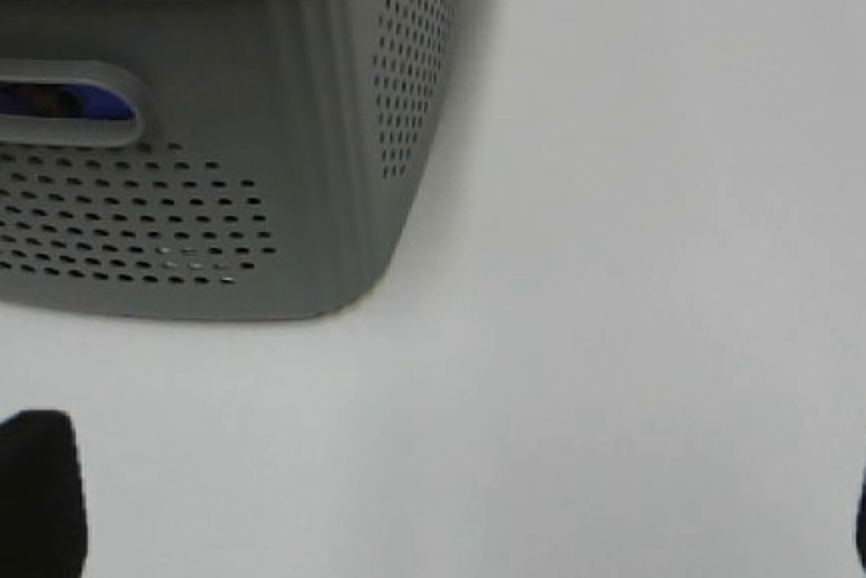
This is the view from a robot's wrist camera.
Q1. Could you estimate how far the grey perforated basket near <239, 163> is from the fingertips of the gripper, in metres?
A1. 0.242 metres

